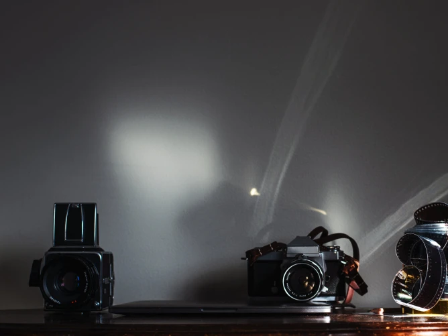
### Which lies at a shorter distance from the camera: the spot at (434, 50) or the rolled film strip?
Pretty sure it's the rolled film strip.

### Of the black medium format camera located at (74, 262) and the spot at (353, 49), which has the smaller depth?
The black medium format camera located at (74, 262) is in front.

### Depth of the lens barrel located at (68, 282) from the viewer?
The depth is 1.29 metres.

